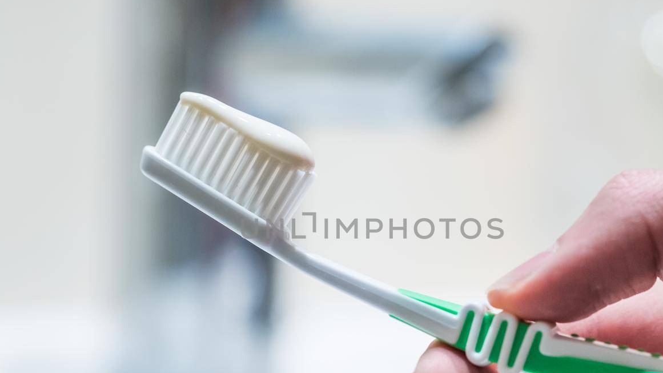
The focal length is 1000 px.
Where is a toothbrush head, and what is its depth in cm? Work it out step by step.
Position in the image: (229, 163)
Opposite edges: (160, 137), (304, 192)
Size in pixels = √((304 - 160)² + (192 - 137)²) = 154 px
Real size ≈ 3.0 cm
Depth = focal length · real size / size in pixels = 1000 · 3.0 / 154 = 19.5 cm
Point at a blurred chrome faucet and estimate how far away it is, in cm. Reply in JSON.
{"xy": [272, 80], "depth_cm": 27.1}
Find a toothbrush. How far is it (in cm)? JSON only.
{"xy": [282, 175], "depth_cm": 19.0}
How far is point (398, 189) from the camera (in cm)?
37.3
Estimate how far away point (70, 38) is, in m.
0.337
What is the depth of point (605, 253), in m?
0.196
